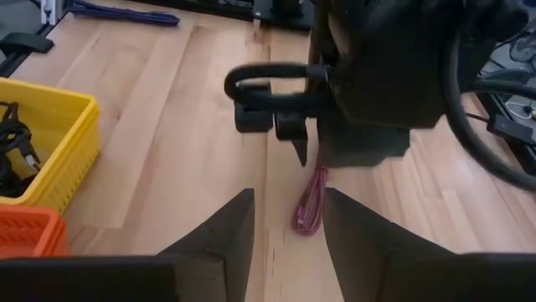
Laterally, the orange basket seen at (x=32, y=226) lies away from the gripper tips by 18.5 cm left.
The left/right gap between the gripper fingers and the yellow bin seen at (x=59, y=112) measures 21.6 cm left.
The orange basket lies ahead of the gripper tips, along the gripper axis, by 7.3 cm.
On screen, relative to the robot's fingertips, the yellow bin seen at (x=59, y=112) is higher.
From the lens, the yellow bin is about 26.6 cm away.
